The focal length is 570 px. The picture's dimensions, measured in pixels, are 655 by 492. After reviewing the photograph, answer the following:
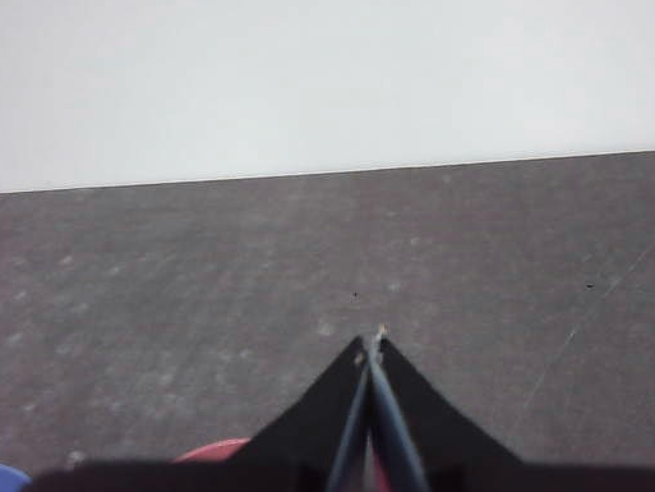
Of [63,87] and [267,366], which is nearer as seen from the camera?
[267,366]

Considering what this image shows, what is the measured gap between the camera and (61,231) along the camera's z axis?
2.609 ft

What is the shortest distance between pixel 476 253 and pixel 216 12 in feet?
1.461

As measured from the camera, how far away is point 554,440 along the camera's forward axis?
1.317ft

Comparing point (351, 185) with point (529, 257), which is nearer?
point (529, 257)

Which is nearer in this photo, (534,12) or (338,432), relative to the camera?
(338,432)

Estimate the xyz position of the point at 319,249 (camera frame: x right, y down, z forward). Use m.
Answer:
(-0.009, 0.004, 0.664)

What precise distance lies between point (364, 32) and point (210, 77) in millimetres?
218

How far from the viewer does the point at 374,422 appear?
0.113 metres

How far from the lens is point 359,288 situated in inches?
23.25

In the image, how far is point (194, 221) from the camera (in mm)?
767

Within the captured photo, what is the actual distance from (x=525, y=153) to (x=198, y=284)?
46.9cm

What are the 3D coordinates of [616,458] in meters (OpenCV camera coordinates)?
(0.196, 0.145, 0.382)

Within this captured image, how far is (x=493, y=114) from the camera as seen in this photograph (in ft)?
2.483

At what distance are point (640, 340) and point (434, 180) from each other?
1.187ft

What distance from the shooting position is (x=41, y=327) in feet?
2.025

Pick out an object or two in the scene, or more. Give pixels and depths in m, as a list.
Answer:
- red bowl [213, 450]: 0.357 m

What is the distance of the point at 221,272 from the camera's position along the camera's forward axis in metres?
0.653
